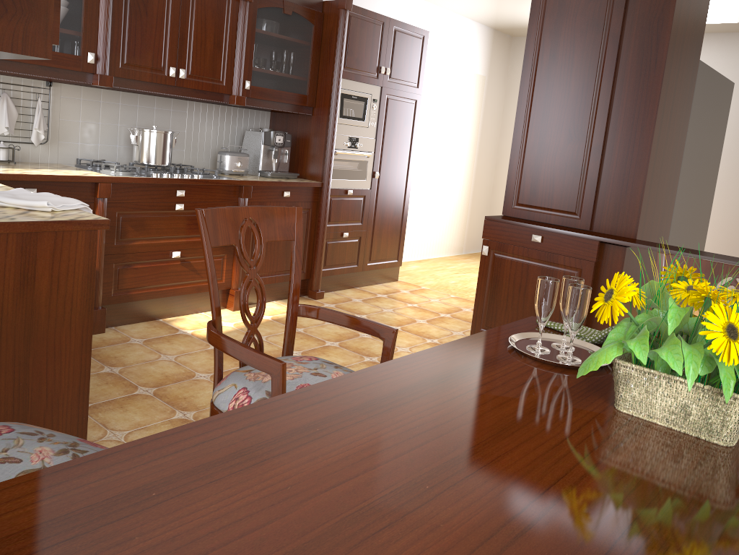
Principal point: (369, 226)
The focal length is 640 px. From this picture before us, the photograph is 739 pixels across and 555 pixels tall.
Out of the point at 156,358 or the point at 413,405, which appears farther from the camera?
the point at 156,358

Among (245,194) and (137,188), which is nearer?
(137,188)

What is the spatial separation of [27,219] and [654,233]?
114 inches

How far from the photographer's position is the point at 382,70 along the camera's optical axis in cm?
465

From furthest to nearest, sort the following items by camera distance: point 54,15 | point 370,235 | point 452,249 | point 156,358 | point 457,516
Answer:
point 452,249 > point 370,235 > point 156,358 > point 54,15 > point 457,516

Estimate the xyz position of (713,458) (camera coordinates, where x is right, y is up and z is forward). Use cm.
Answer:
(47, -32, 88)

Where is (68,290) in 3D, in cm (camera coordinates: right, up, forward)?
(-88, -19, 187)

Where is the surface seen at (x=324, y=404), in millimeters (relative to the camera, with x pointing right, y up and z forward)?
(-64, -254, 911)

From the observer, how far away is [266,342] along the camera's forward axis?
11.3ft

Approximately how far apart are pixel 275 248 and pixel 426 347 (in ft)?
3.95

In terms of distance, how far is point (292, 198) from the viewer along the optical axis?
421 cm

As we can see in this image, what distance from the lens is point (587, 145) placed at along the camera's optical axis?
3240 millimetres

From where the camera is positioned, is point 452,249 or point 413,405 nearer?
point 413,405

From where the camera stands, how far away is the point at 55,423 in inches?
75.3

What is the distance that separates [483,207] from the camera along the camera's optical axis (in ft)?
24.0

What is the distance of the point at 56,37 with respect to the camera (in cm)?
175

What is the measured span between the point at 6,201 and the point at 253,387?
107cm

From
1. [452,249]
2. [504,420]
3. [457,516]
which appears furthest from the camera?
[452,249]

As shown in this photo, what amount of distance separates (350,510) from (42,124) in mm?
3354

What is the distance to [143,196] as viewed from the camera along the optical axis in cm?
339

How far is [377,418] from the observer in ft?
2.90

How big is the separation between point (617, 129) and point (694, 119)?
28.0 inches

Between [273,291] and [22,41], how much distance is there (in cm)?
274
